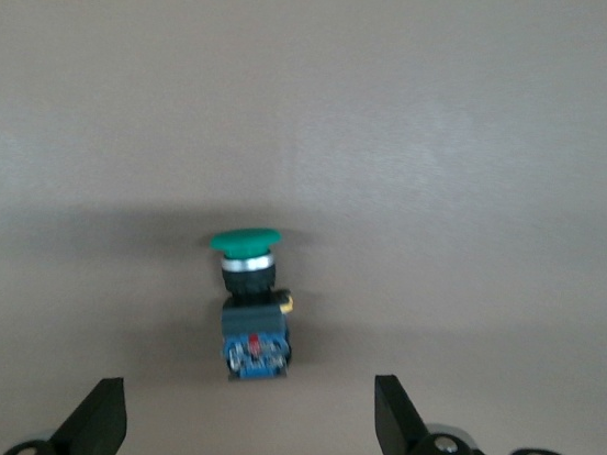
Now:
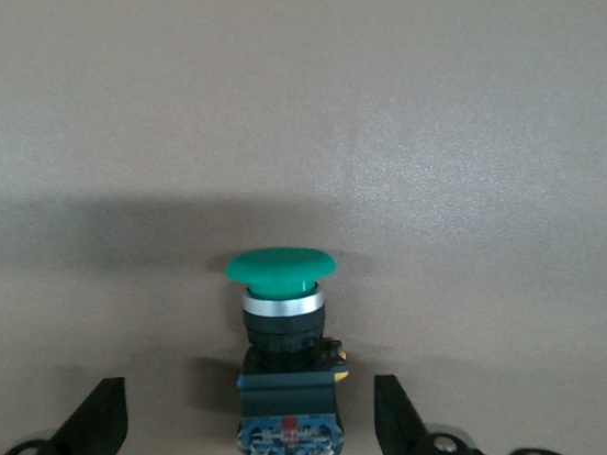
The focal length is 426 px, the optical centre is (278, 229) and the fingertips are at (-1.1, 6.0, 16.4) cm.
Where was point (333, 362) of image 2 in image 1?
[280, 300]
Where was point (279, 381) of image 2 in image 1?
[246, 312]
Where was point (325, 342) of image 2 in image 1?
[278, 290]
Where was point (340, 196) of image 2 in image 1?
[286, 191]
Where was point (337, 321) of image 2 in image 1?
[287, 277]
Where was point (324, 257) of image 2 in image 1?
[274, 232]
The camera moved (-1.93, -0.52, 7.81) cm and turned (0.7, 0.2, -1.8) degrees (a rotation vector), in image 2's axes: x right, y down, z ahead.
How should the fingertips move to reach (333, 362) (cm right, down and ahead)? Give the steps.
Match in image 1: (280, 300)
Lens distortion: small
Without the rotation = (280, 300) rotated by (-0.7, -0.2, 1.8) degrees = (276, 305)
Shift in x = 276 − 333 = -57 px
Pixels from centre = 276 − 278 = -2 px
Depth = (focal length × move right − pixels from centre × move ahead) / shift = (426 × (-1.93) − (-2) × 7.81) / (-57) = (-822.18 − (-15.62)) / (-57) = -806.56 / (-57) = 14.2 cm
Right of the camera = (x − centre x) × depth / focal length = (333 − 278) × 14.2 / 426 = 1.8 cm
Down from the camera = (y − centre y) × depth / focal length = (362 − 229) × 14.2 / 426 = 4.4 cm
Offset = (right, down, depth) − fingertips = (1.8, 4.4, 14.2) − (-1.1, 6.0, 16.4) = (2.9, -1.6, -2.2) cm
Between the fingers? maybe
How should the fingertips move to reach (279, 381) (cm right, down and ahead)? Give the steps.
Match in image 1: (246, 312)
Lens distortion: small
Without the rotation = (246, 312) rotated by (-0.7, -0.2, 1.8) degrees = (242, 316)
Shift in y = 316 − 381 = -65 px
Pixels from centre = 316 − 229 = 87 px
Depth = (focal length × move down − pixels from centre × move ahead) / shift = (426 × (-0.52) − 87 × 7.81) / (-65) = (-221.52 − 679.47) / (-65) = -900.99 / (-65) = 13.9 cm
Right of the camera = (x − centre x) × depth / focal length = (279 − 278) × 13.9 / 426 = 0.0 cm
Down from the camera = (y − centre y) × depth / focal length = (381 − 229) × 13.9 / 426 = 5.0 cm
Offset = (right, down, depth) − fingertips = (0.0, 5.0, 13.9) − (-1.1, 6.0, 16.4) = (1.1, -1.0, -2.5) cm
Between the fingers? maybe
